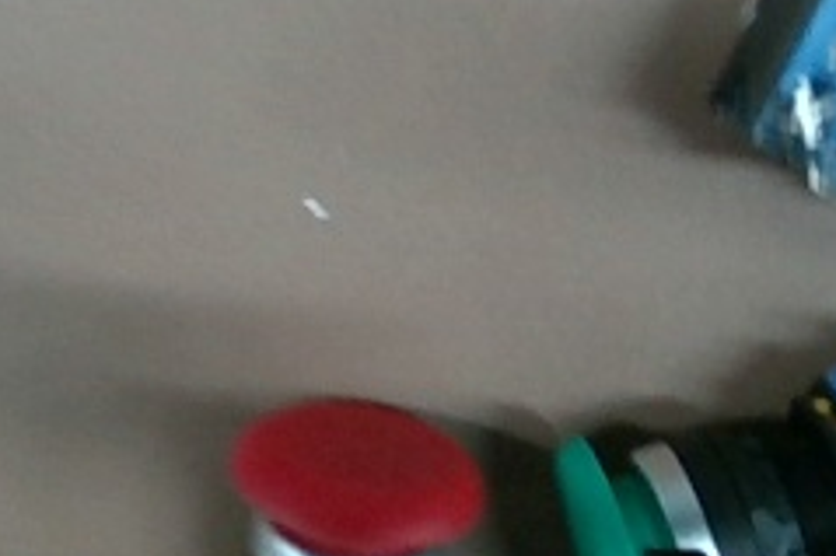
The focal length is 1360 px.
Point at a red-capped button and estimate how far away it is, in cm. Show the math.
Location: (341, 487)
Endpoints: (232, 482), (484, 482)
Size in the image = 484 - 232 = 252 px
Real size ≈ 3.8 cm
Distance from the camera = focal length * real size / size in the image = 1360 * 3.8 / 252 = 20.5 cm
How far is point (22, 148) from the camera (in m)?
0.220
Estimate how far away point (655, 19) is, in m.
0.214
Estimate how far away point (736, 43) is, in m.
0.214
